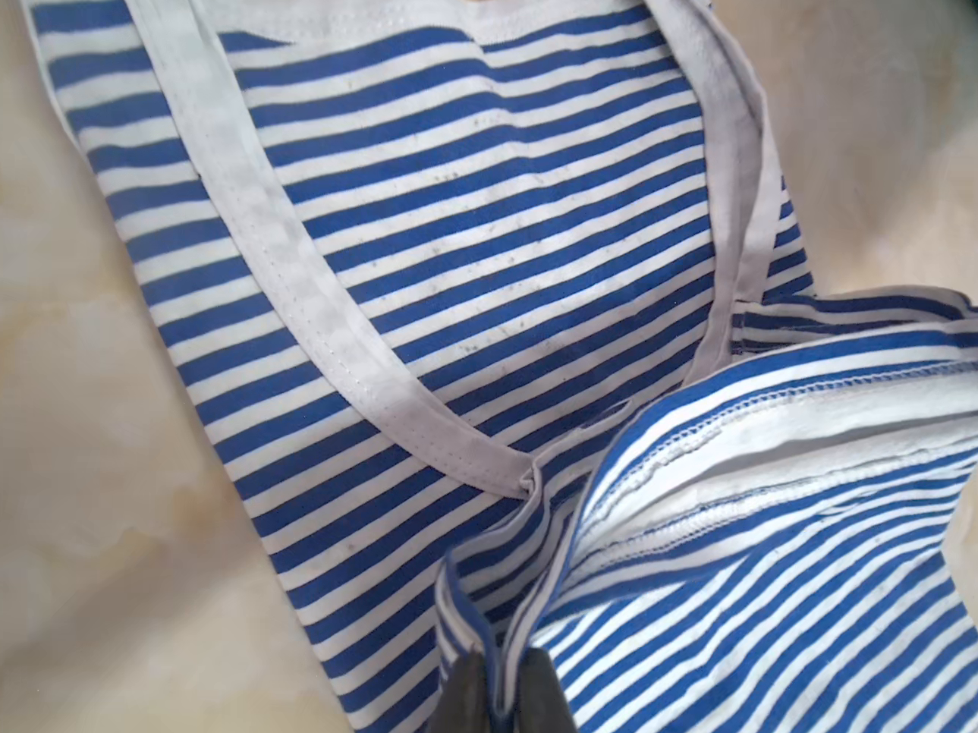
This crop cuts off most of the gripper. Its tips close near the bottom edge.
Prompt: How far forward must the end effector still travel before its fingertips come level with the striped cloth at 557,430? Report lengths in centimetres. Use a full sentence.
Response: The remaining forward travel before the fingers are even with the striped cloth at 557,430 is 8.2 centimetres.

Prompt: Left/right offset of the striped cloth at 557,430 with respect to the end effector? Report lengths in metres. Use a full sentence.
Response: Relative to the jaws, the side-to-side position of the striped cloth at 557,430 is 0.023 metres to the right.

